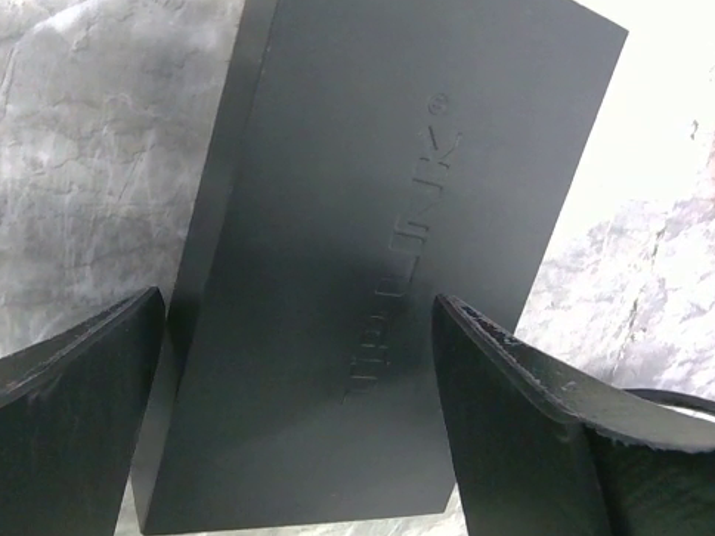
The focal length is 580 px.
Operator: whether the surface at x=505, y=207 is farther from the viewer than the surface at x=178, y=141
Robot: yes
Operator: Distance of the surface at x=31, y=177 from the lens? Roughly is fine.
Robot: 0.13 meters
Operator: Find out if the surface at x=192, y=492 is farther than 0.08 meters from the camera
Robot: yes
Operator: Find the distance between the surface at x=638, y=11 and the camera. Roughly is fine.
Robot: 0.19 meters
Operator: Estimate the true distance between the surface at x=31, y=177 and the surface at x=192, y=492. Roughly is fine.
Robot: 0.09 meters
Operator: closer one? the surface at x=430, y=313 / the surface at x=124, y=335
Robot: the surface at x=124, y=335
